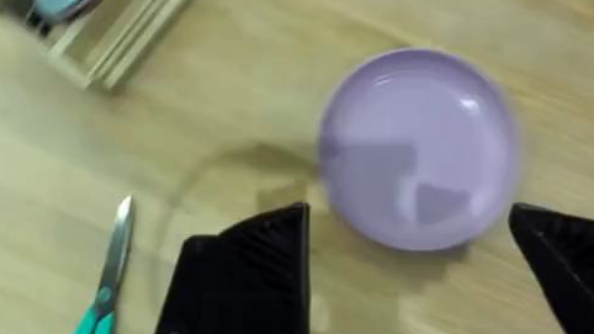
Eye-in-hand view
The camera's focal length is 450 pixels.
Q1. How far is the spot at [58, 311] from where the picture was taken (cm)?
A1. 41.5 cm

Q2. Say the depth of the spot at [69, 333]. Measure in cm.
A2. 41.2 cm

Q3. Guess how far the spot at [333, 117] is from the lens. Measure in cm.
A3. 41.3 cm

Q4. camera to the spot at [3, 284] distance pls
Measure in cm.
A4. 42.0 cm

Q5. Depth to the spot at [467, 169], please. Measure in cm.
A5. 41.7 cm

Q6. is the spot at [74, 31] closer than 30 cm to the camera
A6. No

